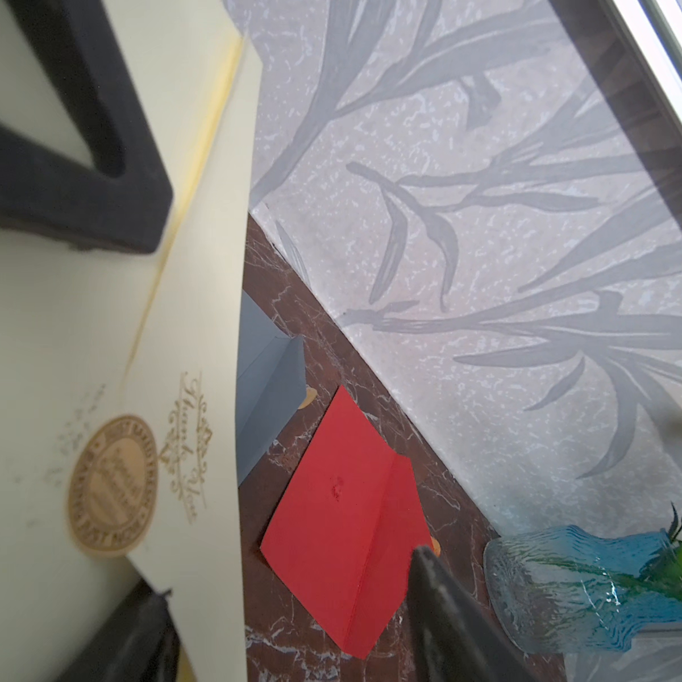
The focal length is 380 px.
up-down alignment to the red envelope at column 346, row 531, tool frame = 23.1 cm down.
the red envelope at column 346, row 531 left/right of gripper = Right.
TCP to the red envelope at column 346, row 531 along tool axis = 19.5 cm.
